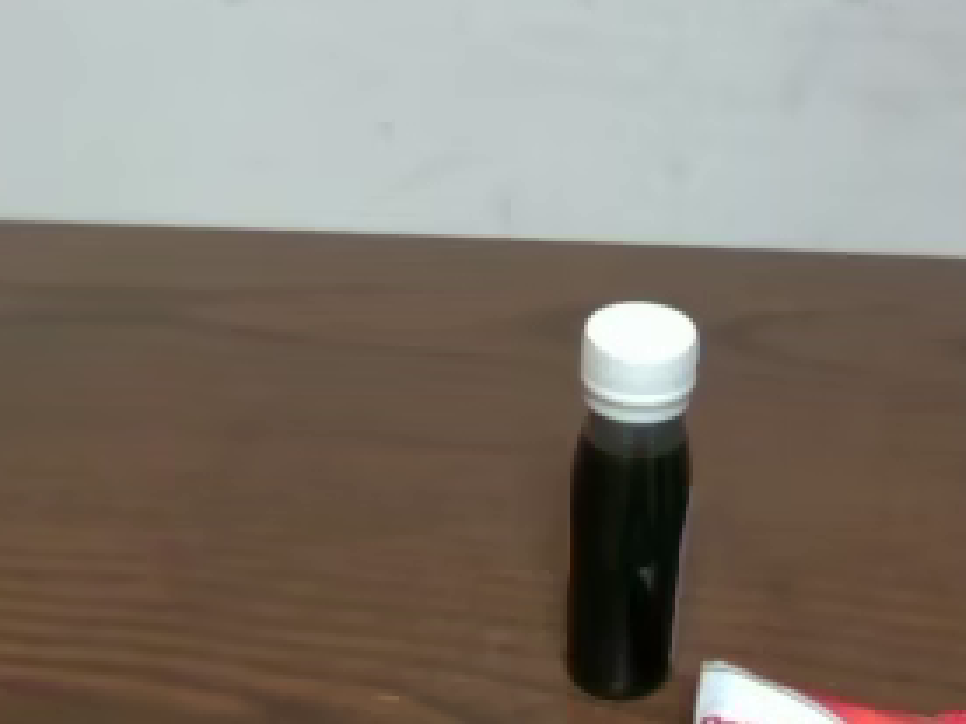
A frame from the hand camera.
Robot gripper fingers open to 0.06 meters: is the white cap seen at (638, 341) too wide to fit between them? No.
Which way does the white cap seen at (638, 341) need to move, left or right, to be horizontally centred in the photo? Left.
